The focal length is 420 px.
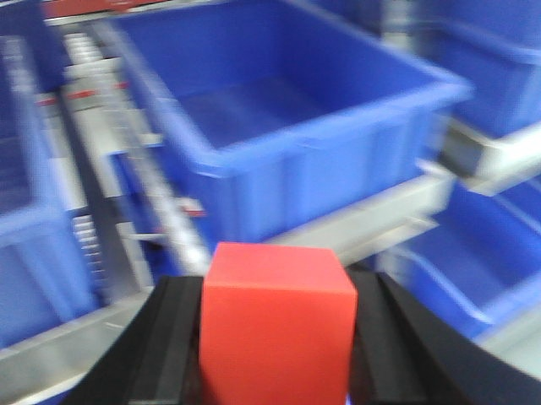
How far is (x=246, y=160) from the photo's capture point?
413 mm

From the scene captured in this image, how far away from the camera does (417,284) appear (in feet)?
3.126

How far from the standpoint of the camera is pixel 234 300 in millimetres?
91

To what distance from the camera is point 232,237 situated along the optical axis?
508 millimetres

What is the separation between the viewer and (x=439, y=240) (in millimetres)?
1200

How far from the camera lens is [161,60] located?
805 mm

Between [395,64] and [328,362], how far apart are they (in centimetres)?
53.3

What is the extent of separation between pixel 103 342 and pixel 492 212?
3.311 ft

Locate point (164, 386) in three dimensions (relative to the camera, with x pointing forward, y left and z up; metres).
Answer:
(0.073, 0.018, -0.034)

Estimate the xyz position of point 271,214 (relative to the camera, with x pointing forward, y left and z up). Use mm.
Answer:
(516, -2, -32)

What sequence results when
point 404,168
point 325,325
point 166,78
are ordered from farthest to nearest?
1. point 166,78
2. point 404,168
3. point 325,325

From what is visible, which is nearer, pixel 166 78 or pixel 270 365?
pixel 270 365

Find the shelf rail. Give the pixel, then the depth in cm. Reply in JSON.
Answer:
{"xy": [363, 222], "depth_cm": 60.7}

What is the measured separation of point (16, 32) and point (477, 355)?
1.009 metres

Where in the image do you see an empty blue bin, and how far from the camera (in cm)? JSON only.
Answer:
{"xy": [280, 118], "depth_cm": 77.5}

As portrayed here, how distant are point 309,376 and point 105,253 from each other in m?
0.496

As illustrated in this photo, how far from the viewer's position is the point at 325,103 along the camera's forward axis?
0.779 meters

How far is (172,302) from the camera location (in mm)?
100

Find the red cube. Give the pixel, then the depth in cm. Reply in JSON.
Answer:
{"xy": [275, 326], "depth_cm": 9.3}

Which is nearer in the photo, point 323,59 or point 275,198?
point 275,198
